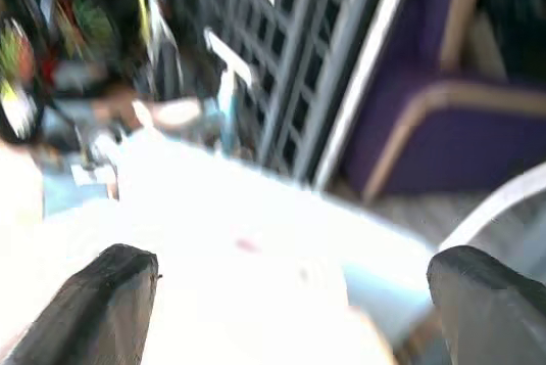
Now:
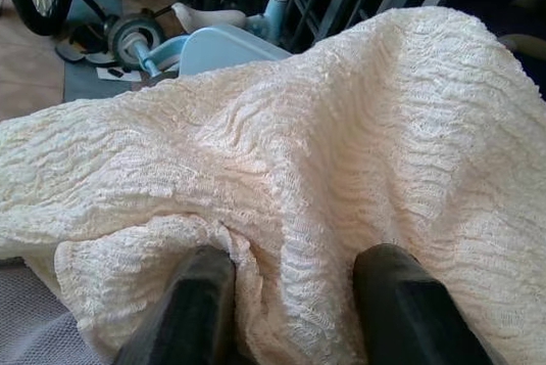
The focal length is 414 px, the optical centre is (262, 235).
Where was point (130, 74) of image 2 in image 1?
[102, 169]
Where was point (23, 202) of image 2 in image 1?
out of view
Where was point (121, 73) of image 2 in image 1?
[95, 169]
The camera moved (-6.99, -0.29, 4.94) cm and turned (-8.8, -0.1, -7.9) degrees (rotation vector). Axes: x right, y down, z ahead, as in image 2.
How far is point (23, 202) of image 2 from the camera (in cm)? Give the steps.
Same point in image 1: out of view, so can't triangulate
Estimated depth ≈ 10.0 cm
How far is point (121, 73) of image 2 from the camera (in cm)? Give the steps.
Same point in image 1: (95, 169)
Lens distortion: small
Without the rotation = (95, 169) rotated by (8.8, 0.1, 7.9) degrees = (104, 78)
Disparity in x = 104 - 121 = -17 px
Pixels from centre = 104 - 262 = -158 px
Depth = (focal length · move right - pixels from centre · move ahead) / disparity = (414 · (-6.99) - (-158) · 4.94) / (-17) = (-2893.86 - (-780.52)) / (-17) = -2113.34 / (-17) = 124.3 cm
